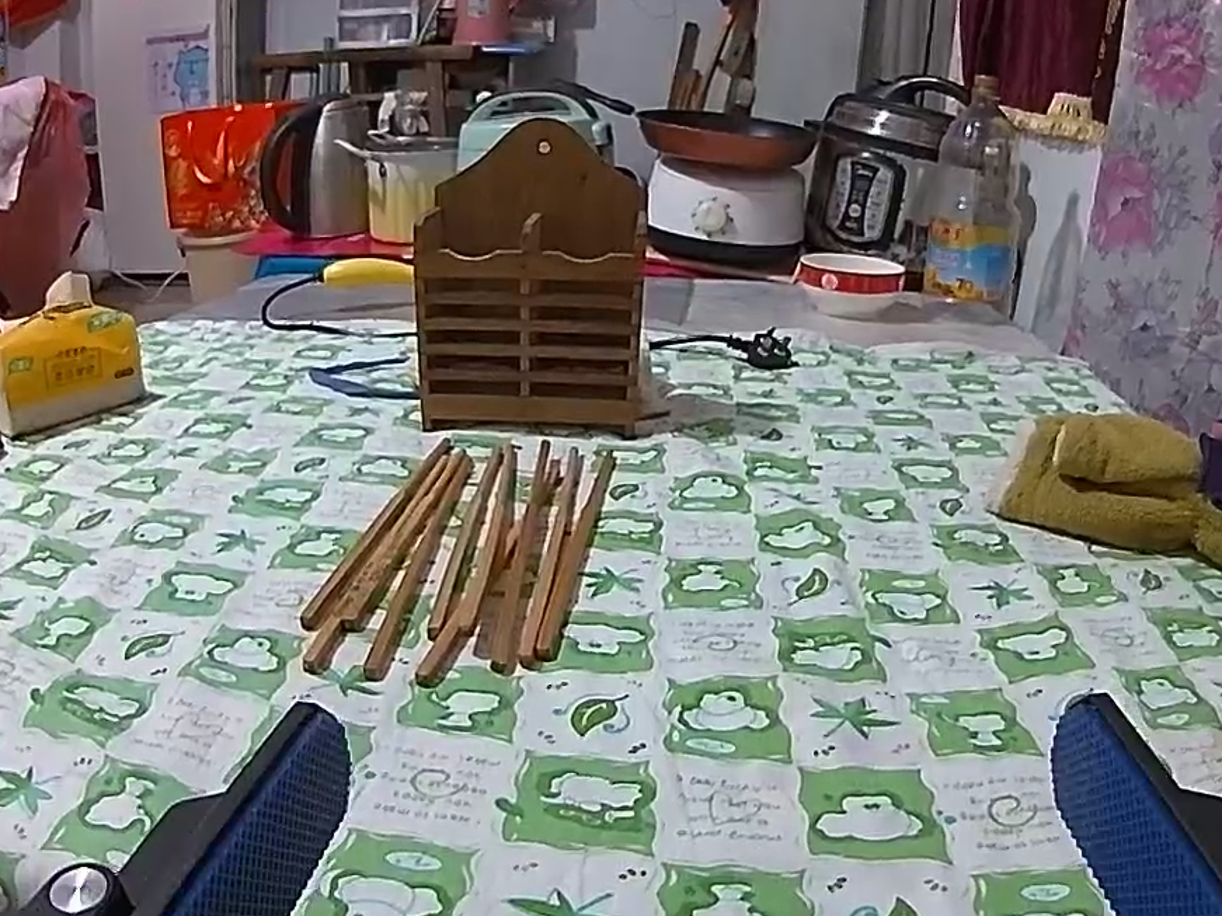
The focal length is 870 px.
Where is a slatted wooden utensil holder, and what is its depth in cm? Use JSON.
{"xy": [532, 246], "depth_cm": 51.5}
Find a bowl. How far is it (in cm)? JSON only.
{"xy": [843, 284], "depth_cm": 92.6}
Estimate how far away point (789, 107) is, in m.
2.407
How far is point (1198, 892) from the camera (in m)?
0.070
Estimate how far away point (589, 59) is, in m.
2.491
